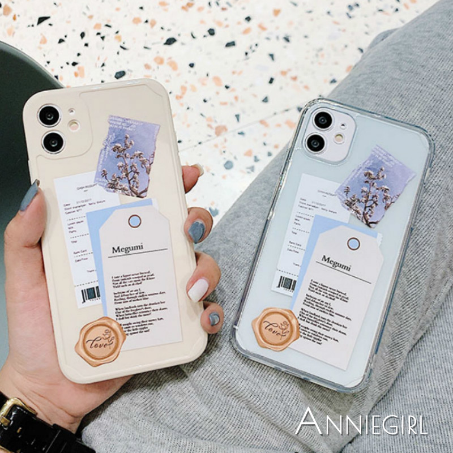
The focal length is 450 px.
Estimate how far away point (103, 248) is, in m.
0.24
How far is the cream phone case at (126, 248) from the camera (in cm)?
24.3
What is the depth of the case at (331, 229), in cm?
25.6
